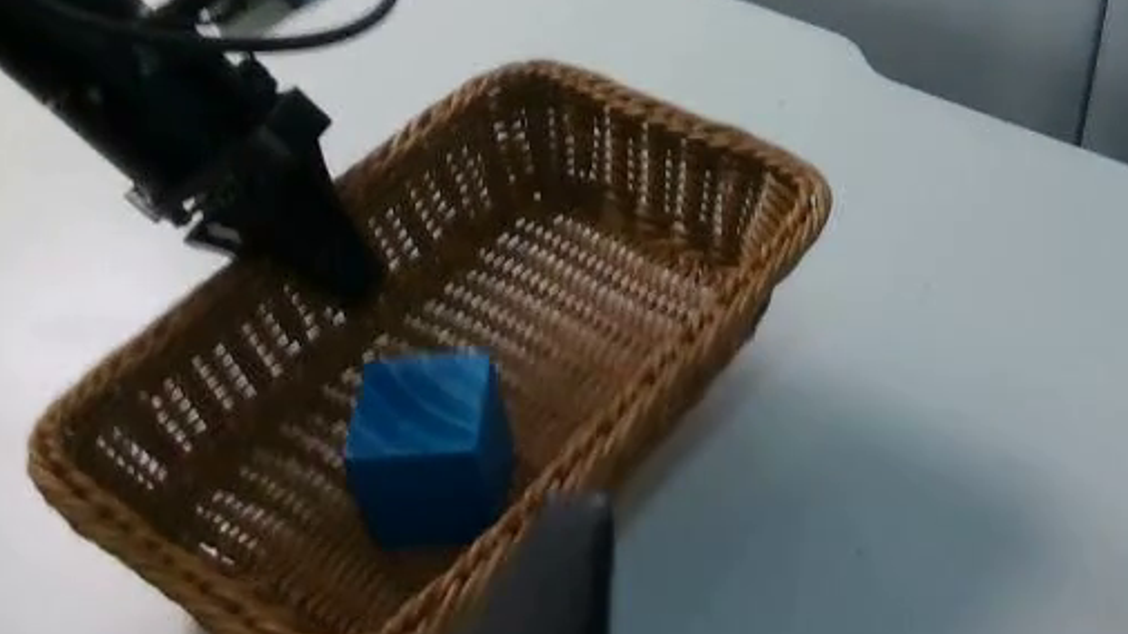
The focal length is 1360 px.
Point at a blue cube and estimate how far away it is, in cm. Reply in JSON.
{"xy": [427, 447], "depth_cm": 50.5}
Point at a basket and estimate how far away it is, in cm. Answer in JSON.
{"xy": [566, 224], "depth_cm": 68.2}
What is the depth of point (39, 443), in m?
0.489
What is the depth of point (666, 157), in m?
0.633
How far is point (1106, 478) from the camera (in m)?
0.592
